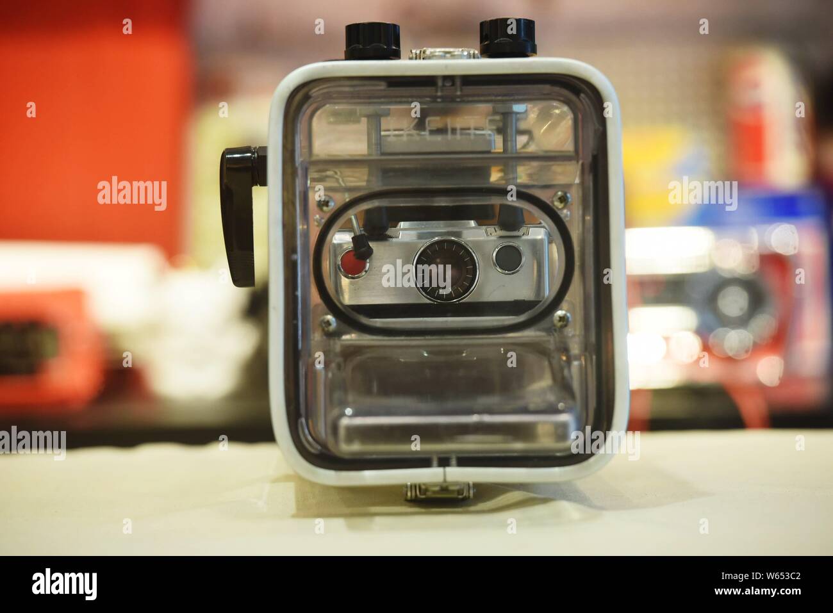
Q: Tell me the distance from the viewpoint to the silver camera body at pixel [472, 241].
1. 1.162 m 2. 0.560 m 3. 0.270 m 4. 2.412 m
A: 2.
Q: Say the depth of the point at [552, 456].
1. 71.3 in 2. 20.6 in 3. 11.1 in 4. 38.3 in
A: 2.
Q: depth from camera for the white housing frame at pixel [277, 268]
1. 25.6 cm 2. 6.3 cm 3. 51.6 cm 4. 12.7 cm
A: 3.
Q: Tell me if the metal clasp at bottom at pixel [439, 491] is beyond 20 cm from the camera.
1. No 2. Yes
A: 2.
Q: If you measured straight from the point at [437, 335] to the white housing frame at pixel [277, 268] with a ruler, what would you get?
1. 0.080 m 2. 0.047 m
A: 1.
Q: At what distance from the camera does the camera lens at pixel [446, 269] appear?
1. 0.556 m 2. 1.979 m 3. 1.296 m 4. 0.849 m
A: 1.
